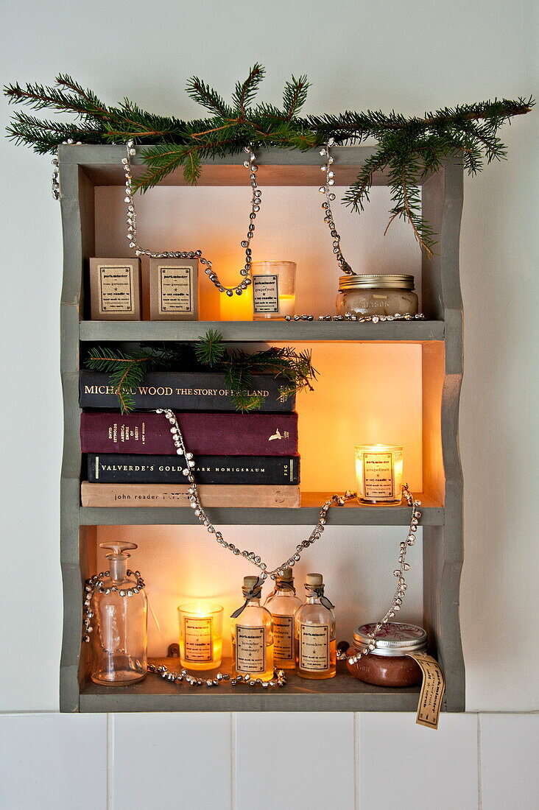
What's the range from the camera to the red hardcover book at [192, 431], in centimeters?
126.4 cm from the camera.
